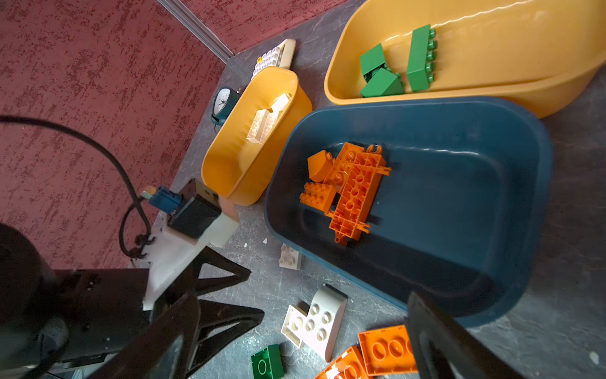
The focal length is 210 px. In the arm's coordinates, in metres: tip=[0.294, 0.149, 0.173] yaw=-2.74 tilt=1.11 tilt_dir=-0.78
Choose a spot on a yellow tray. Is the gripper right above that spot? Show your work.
Yellow tray: pixel (522, 51)
Where the gripper would land: (399, 312)
Offset right in the image ≈ 0.168 m
Offset up in the image ≈ 0.213 m
Image right, in the arm's axes = (cos(yaw), sin(yaw)) = (cos(-2.74), sin(-2.74)) = (-0.920, -0.391)
Image up, in the arm's axes = (-sin(yaw), cos(yaw)) = (0.391, -0.920)
Move = offset right · image right + offset up · image up = 0.168 · (-0.920, -0.391) + 0.213 · (0.391, -0.920) = (-0.071, -0.262) m
Goal = tip + move = (0.294, 0.149) + (-0.071, -0.262) = (0.223, -0.113) m
Distance to move = √((-0.071)² + (-0.262)²) = 0.271 m
Lined up (within 0.02 m)? 0.271 ≥ 0.02, so no
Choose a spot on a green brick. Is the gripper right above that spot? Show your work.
Green brick: pixel (421, 66)
Where the gripper would land: (399, 312)
Offset right in the image ≈ 0.084 m
Offset up in the image ≈ 0.227 m
Image right, in the arm's axes = (cos(yaw), sin(yaw)) = (cos(-2.74), sin(-2.74)) = (-0.920, -0.391)
Image up, in the arm's axes = (-sin(yaw), cos(yaw)) = (0.391, -0.920)
Move = offset right · image right + offset up · image up = 0.084 · (-0.920, -0.391) + 0.227 · (0.391, -0.920) = (0.011, -0.242) m
Goal = tip + move = (0.294, 0.149) + (0.011, -0.242) = (0.305, -0.093) m
Distance to move = √(0.011² + (-0.242)²) = 0.242 m
Lined up (within 0.02 m)? 0.242 ≥ 0.02, so no
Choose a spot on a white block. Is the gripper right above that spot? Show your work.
White block: pixel (291, 257)
Where the gripper would land: (399, 312)
Offset right in the image ≈ -0.127 m
Offset up in the image ≈ 0.062 m
Image right, in the arm's axes = (cos(yaw), sin(yaw)) = (cos(-2.74), sin(-2.74)) = (-0.920, -0.391)
Image up, in the arm's axes = (-sin(yaw), cos(yaw)) = (0.391, -0.920)
Move = offset right · image right + offset up · image up = -0.127 · (-0.920, -0.391) + 0.062 · (0.391, -0.920) = (0.141, -0.007) m
Goal = tip + move = (0.294, 0.149) + (0.141, -0.007) = (0.435, 0.142) m
Distance to move = √(0.141² + (-0.007)²) = 0.141 m
Lined up (within 0.02 m)? 0.141 ≥ 0.02, so no
